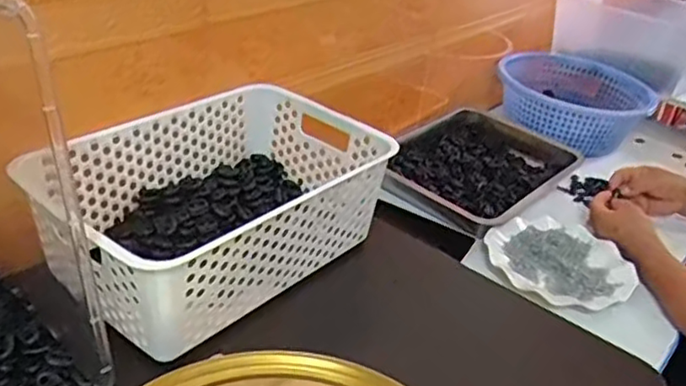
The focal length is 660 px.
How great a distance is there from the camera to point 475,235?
90.2cm

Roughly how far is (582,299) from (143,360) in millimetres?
523

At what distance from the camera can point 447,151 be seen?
1.106m

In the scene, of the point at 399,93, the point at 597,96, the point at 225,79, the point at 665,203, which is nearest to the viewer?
the point at 225,79

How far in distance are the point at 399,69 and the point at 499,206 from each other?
12.40 inches

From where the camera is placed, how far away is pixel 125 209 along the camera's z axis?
25.99 inches

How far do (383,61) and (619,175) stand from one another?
1.400 ft

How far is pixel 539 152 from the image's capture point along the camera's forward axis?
46.21 inches

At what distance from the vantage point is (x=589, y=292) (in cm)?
81.7

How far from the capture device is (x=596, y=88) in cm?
133.9

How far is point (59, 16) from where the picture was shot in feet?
1.752

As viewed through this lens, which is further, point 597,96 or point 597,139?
point 597,96

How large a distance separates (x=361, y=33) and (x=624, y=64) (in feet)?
2.181

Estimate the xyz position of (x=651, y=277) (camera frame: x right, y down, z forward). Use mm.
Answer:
(400, 110, 858)

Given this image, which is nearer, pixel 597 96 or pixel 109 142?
pixel 109 142

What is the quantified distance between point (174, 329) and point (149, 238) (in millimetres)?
159

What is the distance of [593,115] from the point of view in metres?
1.124

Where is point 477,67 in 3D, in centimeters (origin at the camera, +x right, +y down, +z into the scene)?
(28.1, -26.1, 137.9)

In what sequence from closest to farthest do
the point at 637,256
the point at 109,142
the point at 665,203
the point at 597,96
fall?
the point at 109,142
the point at 637,256
the point at 665,203
the point at 597,96

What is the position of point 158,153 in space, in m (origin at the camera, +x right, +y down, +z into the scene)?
(-0.189, -0.040, 0.675)

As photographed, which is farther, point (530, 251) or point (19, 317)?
point (530, 251)

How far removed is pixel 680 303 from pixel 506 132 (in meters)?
0.473

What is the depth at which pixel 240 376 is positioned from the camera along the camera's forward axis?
51.7 cm
